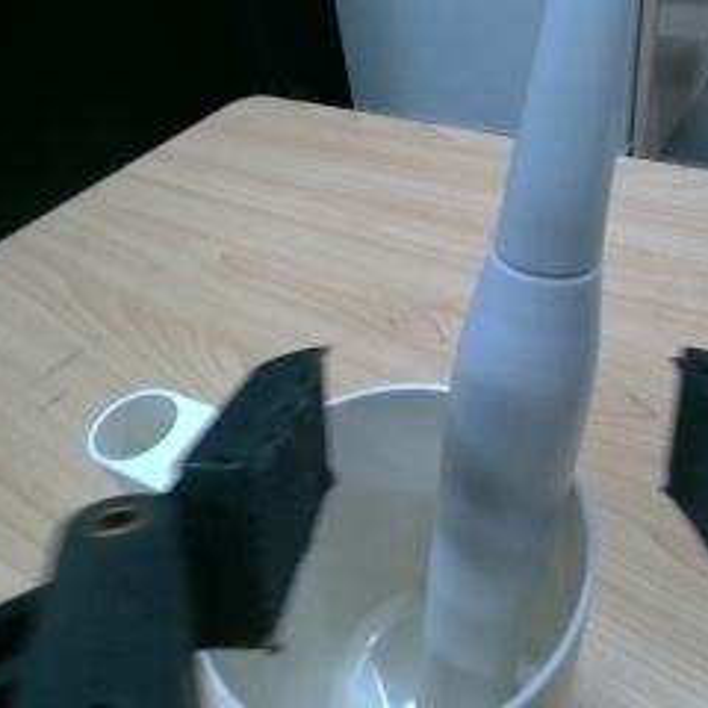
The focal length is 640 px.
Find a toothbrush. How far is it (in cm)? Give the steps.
Location: (523, 373)
Opposite edges: (460, 340), (593, 367)
Size in pixels = √((593 − 460)² + (367 − 340)²) = 136 px
Physical size ≈ 2.2 cm
Depth = focal length × physical size / size in pixels = 640 × 2.2 / 136 = 10.4 cm
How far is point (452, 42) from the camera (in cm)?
142.0
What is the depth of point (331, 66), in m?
1.506
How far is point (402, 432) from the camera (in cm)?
15.0
